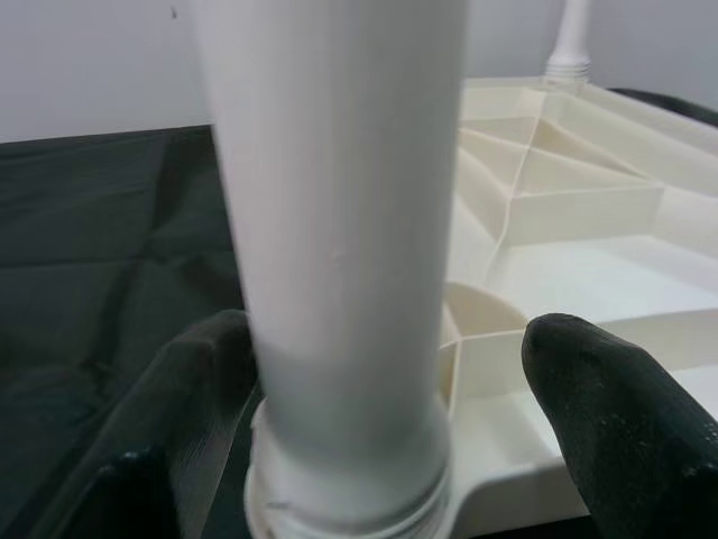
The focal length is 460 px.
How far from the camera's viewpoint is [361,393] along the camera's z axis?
0.254ft

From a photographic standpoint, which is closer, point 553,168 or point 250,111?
point 250,111

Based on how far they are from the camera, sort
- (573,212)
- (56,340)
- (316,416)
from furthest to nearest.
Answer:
1. (573,212)
2. (56,340)
3. (316,416)

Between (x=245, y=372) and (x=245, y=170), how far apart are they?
4.4 centimetres

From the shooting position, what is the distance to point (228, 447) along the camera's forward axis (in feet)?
0.283

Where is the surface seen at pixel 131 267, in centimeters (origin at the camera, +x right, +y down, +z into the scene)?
(-12.1, -0.1, 24.1)

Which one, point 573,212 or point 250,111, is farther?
point 573,212

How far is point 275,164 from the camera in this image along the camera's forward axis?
2.42 inches

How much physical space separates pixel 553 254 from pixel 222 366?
0.216 m

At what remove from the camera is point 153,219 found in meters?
0.284

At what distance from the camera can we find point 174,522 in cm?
6.3

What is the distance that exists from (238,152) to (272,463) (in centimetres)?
6.1

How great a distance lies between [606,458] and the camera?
0.071 metres

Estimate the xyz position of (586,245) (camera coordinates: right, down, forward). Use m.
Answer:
(0.128, -0.014, 0.258)

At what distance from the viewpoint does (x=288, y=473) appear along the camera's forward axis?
0.088 metres

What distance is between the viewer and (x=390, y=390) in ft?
0.261

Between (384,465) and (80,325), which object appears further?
(80,325)

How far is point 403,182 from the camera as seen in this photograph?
0.205 ft

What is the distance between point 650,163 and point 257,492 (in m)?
0.345

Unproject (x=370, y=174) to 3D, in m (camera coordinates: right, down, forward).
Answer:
(0.001, -0.013, 0.061)

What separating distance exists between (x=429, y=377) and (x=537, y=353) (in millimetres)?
23

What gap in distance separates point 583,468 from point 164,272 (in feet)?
0.709

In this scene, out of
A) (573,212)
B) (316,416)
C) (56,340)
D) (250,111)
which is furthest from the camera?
(573,212)
